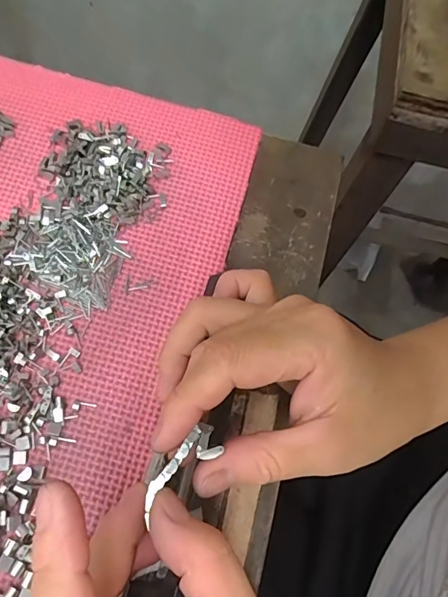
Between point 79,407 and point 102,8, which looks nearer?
point 79,407

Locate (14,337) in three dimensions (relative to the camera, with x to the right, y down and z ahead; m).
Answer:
(-0.112, 0.021, 0.229)

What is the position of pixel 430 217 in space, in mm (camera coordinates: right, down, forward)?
(525, -202, 1184)

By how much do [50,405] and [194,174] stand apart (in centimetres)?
16.7

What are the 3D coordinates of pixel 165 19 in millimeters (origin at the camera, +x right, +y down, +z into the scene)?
(-114, -531, 903)

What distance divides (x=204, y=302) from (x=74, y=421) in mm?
92

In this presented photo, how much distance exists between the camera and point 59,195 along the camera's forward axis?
267 millimetres

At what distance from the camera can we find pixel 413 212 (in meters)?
1.18

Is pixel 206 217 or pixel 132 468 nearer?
pixel 132 468

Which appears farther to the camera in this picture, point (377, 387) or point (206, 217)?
point (206, 217)

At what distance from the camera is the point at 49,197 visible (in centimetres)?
26.7

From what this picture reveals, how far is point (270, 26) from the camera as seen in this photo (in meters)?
0.86

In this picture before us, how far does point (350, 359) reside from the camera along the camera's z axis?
17.3 cm

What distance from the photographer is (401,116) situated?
359 millimetres

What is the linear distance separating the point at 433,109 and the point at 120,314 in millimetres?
281

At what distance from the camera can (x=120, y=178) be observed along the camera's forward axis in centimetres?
27.2

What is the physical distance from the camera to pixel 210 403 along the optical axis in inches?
6.51

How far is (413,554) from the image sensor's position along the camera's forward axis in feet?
0.91

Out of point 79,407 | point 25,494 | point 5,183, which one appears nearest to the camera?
point 25,494

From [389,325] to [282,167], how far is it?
31.68 inches

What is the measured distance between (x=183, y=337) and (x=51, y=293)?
0.09 meters

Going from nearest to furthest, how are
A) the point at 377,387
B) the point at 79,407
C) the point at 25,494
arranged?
1. the point at 377,387
2. the point at 25,494
3. the point at 79,407

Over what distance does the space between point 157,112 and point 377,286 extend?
901 mm
